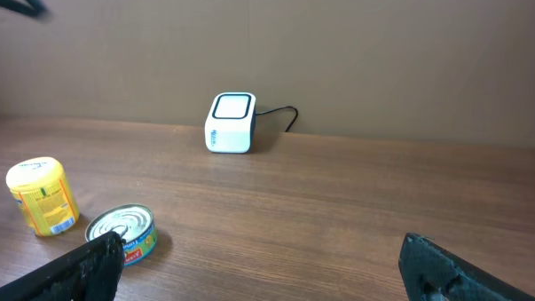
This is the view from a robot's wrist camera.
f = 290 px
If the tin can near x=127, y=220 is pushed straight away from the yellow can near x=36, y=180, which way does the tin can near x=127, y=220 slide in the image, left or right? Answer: right
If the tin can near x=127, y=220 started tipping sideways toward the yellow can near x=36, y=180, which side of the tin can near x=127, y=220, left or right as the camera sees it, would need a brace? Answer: left
